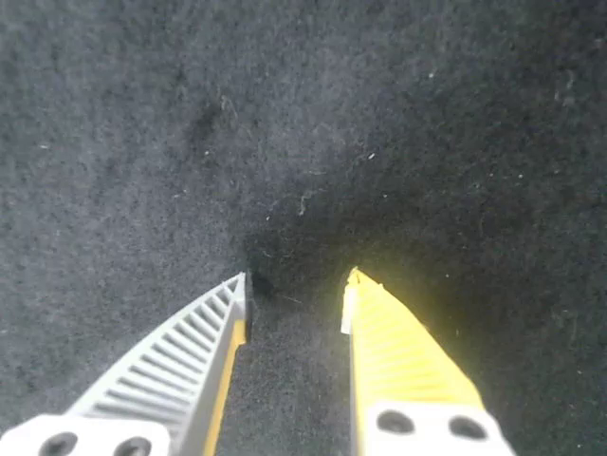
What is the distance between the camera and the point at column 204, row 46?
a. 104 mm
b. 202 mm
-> a.
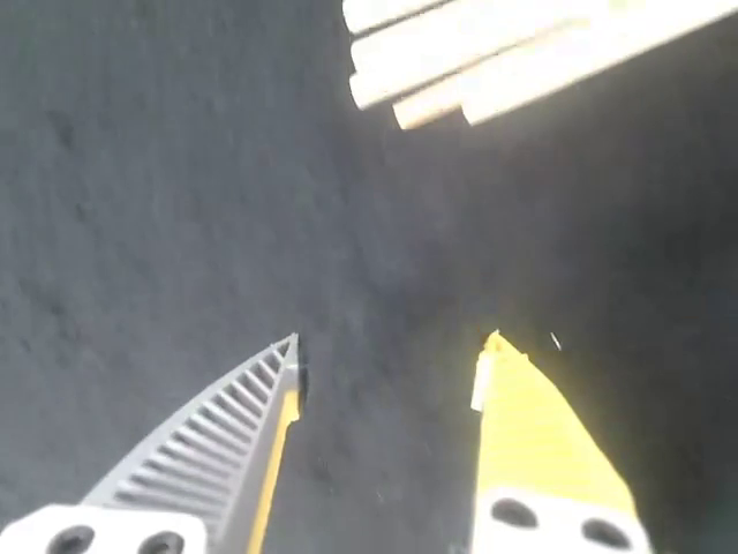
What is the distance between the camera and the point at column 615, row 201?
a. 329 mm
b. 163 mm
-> b.
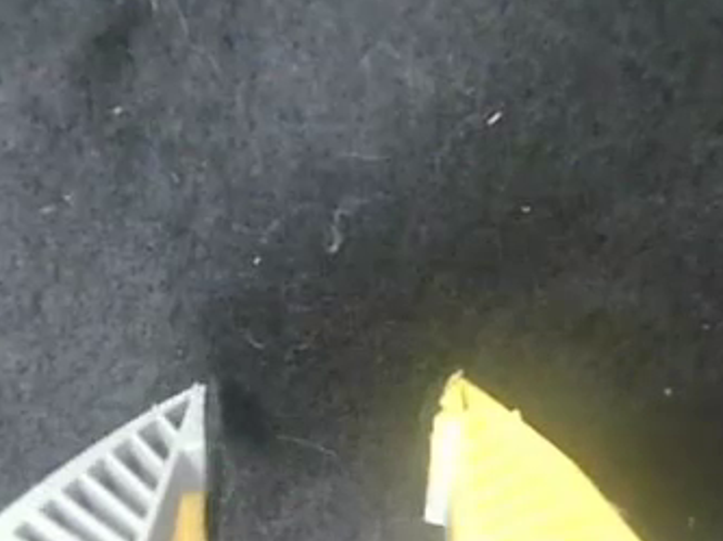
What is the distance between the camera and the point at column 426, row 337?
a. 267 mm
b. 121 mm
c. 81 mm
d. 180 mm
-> b.
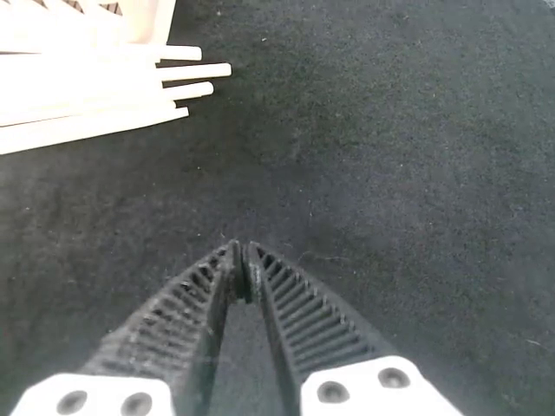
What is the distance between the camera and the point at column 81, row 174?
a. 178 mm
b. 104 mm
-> a.
